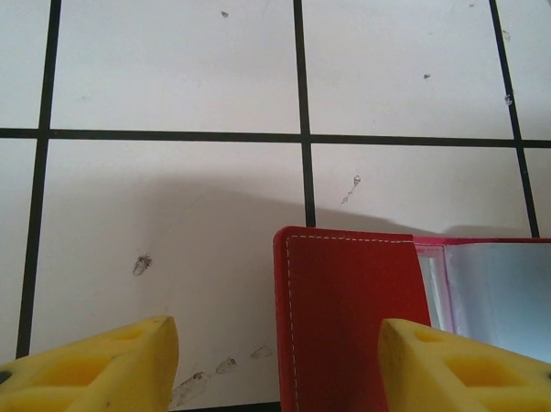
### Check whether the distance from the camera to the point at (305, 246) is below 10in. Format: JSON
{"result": true}

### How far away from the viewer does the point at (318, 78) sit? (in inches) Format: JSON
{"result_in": 6.1}

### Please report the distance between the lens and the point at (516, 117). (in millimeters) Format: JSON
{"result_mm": 167}

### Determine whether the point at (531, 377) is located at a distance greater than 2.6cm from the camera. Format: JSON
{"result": true}

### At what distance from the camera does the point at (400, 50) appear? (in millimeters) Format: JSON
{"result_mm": 164}

